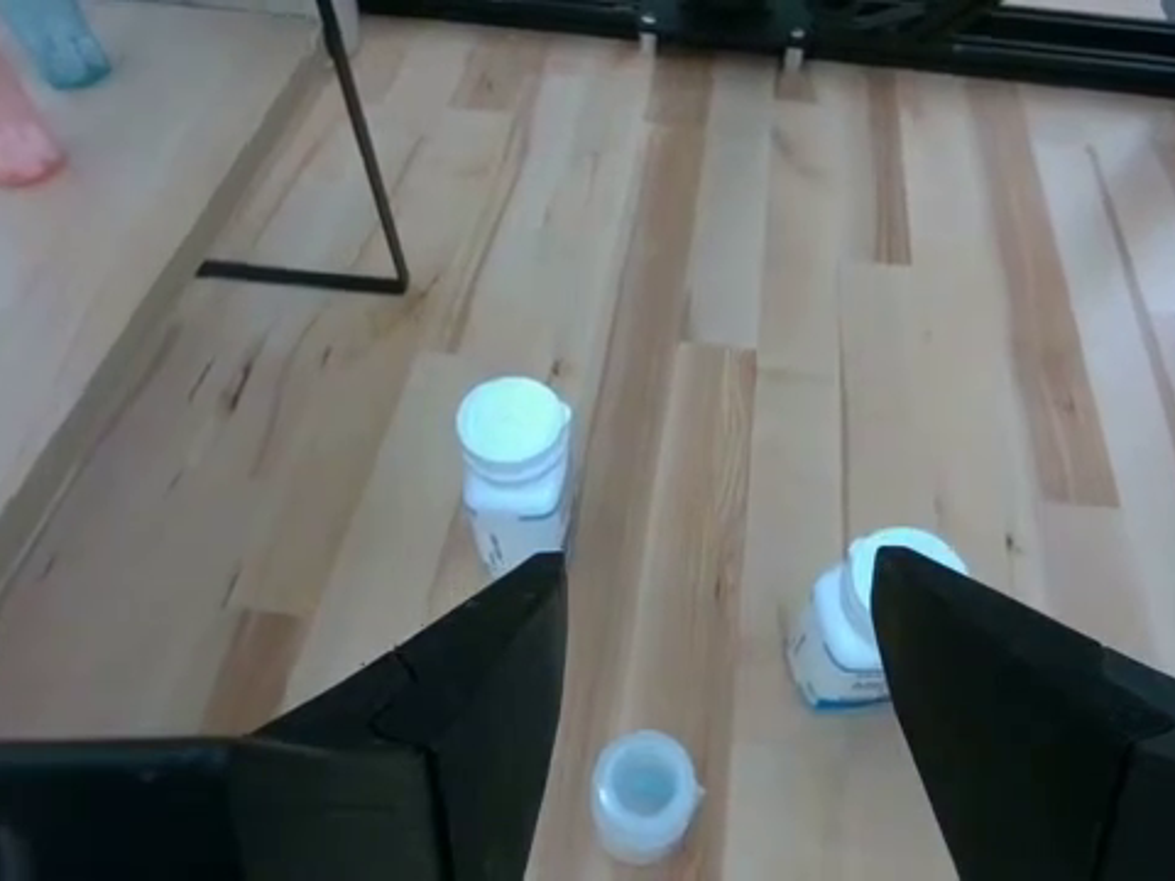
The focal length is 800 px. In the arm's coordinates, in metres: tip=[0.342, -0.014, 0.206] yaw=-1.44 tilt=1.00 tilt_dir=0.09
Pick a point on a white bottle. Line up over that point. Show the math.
White bottle: at (510, 419)
Where the gripper would land: (651, 833)
Error right in the picture: about -0.052 m
Error up in the picture: about 0.130 m
Picture right, in the arm's axes = (cos(yaw), sin(yaw)) = (cos(-1.44), sin(-1.44)) = (0.130, -0.991)
Picture up, in the arm's axes = (-sin(yaw), cos(yaw)) = (0.991, 0.130)
Move = error right * picture right + error up * picture up = -0.052 * (0.130, -0.991) + 0.130 * (0.991, 0.130) = (0.122, 0.068) m
Goal = tip + move = (0.342, -0.014) + (0.122, 0.068) = (0.464, 0.054) m
Length of the move = sqrt(0.122^2 + 0.068^2) = 0.140 m
Lined up already (within 0.02 m)? 0.140 >= 0.02, so no
